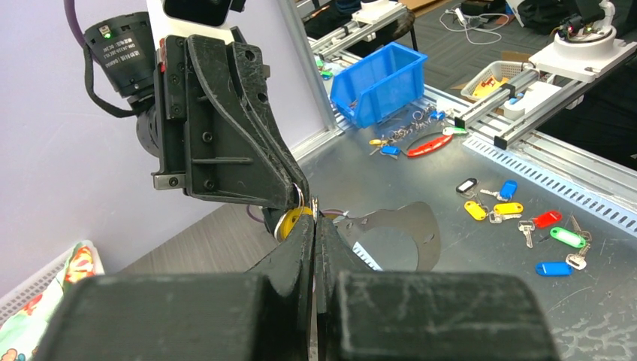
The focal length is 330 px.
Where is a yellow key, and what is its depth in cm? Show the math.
Location: (476, 210)
Edge pixels: (467, 201), (484, 218)
Size in pixels = √((484 - 467)² + (218 - 201)²) = 24 px
True size ≈ 4.4 cm
Depth = focal length · true size / size in pixels = 330 · 4.4 / 24 = 60.5 cm
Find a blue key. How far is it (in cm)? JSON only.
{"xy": [558, 268], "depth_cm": 50.0}
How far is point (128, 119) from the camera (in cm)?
69.8
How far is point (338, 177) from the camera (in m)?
0.81
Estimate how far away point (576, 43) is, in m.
0.72
